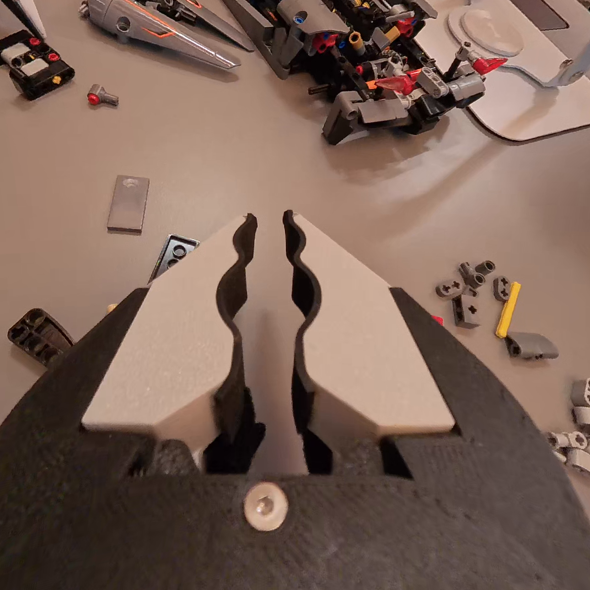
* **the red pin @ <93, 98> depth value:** 0.19 m
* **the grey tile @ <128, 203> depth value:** 0.18 m
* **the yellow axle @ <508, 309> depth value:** 0.22 m
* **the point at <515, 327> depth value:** 0.22 m
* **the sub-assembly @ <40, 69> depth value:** 0.18 m
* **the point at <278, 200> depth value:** 0.21 m
